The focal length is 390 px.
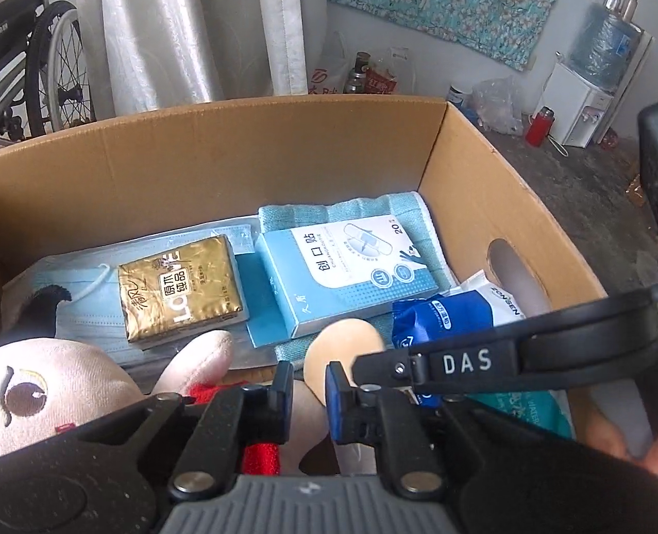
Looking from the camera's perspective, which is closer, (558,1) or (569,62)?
(558,1)

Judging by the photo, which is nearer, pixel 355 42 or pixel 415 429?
pixel 415 429

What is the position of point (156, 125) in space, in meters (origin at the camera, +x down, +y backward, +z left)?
(-0.087, -0.208, 0.104)

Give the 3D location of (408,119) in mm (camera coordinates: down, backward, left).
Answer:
(-111, -271, -60)

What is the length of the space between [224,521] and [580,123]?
207.5cm

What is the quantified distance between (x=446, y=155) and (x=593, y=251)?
122.5cm

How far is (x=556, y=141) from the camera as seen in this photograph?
5.259ft

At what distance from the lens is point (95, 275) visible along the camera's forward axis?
0.24 metres

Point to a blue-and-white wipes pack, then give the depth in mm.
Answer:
[450, 315], 224 mm

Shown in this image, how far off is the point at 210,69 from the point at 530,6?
144.3cm

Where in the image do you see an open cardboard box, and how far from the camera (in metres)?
(202, 120), 0.219 metres

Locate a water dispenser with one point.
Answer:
[584,99]

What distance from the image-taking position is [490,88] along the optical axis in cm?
147.7

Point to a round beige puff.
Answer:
[347, 346]

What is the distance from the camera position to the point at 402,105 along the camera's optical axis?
260 mm

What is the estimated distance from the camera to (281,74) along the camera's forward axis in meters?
0.71

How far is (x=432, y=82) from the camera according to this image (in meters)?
1.48

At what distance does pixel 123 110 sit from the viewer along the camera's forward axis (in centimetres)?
76.5

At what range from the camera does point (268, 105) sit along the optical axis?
229 millimetres

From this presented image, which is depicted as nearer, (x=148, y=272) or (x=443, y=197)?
(x=148, y=272)

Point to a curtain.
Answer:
(182,12)

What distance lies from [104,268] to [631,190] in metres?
2.08

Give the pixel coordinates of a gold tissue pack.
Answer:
(182, 295)
